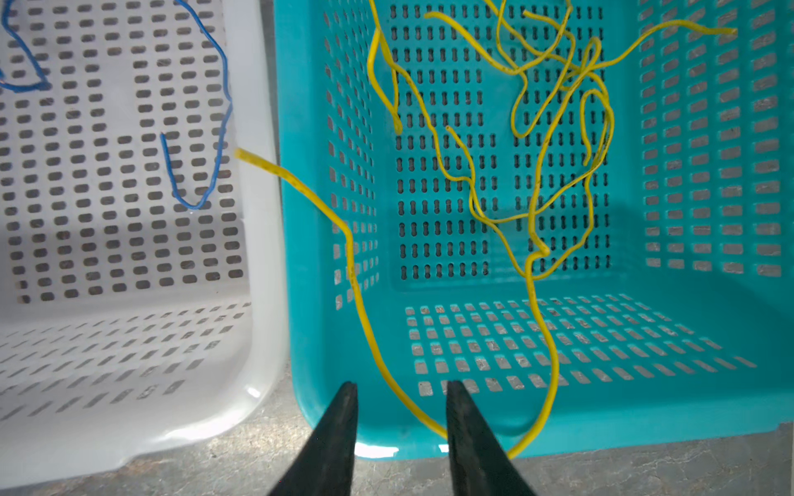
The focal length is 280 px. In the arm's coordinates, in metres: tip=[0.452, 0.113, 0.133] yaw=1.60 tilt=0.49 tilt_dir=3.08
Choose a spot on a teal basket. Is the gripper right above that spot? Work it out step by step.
Teal basket: at (668, 308)
Going straight down, the gripper lands at: (393, 336)
Offset right in the image ≈ 0.180 m
Offset up in the image ≈ 0.009 m
Image right, in the arm's axes = (cos(yaw), sin(yaw)) = (cos(1.60), sin(1.60)) = (-0.029, 1.000)
Image up, in the arm's axes = (-sin(yaw), cos(yaw)) = (-1.000, -0.029)
Move = offset right × image right + offset up × image up = 0.180 × (-0.029, 1.000) + 0.009 × (-1.000, -0.029) = (-0.014, 0.180) m
Goal = tip + move = (0.452, 0.113) + (-0.014, 0.180) = (0.438, 0.293) m
Length of the move = √((-0.014)² + 0.180²) = 0.181 m
Lined up (within 0.02 m)? 0.181 ≥ 0.02, so no
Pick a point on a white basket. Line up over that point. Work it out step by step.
White basket: at (142, 352)
Going straight down, the gripper lands at: (393, 336)
Offset right in the image ≈ -0.128 m
Offset up in the image ≈ -0.001 m
Image right, in the arm's axes = (cos(yaw), sin(yaw)) = (cos(1.60), sin(1.60)) = (-0.029, 1.000)
Image up, in the arm's axes = (-sin(yaw), cos(yaw)) = (-1.000, -0.029)
Move = offset right × image right + offset up × image up = -0.128 × (-0.029, 1.000) + (-0.001) × (-1.000, -0.029) = (0.005, -0.128) m
Goal = tip + move = (0.452, 0.113) + (0.005, -0.128) = (0.457, -0.015) m
Length of the move = √(0.005² + (-0.128)²) = 0.128 m
Lined up to begin with (within 0.02 m)? 0.128 ≥ 0.02, so no
